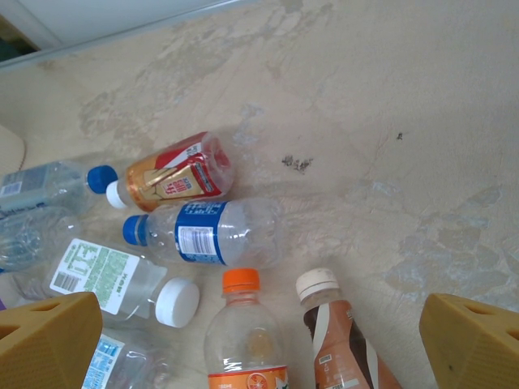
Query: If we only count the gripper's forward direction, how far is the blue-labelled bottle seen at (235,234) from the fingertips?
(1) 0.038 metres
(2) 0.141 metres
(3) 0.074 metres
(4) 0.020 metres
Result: 2
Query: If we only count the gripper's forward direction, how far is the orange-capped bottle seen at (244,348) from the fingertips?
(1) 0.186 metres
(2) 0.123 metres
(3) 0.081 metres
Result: 3
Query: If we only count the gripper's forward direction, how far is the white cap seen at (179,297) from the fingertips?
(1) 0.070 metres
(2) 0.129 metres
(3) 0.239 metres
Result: 2
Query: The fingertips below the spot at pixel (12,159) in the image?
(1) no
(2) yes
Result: 2
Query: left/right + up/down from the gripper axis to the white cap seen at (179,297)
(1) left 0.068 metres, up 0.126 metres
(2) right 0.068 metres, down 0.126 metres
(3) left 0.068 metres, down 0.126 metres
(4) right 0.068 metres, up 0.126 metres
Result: 3
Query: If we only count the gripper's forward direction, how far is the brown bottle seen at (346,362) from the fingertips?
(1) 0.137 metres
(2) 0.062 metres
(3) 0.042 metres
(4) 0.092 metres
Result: 2
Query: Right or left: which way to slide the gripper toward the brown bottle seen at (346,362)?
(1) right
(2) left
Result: 1
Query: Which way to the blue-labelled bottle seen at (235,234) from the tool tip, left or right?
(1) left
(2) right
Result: 1
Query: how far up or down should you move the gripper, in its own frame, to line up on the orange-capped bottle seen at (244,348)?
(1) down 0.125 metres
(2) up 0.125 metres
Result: 1
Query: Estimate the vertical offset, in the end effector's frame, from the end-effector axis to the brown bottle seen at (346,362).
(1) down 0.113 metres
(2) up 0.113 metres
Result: 1
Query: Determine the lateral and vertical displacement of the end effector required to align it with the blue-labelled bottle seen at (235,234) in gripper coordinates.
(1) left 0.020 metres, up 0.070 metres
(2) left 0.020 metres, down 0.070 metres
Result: 2
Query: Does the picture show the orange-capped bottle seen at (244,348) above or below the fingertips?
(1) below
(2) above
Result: 1
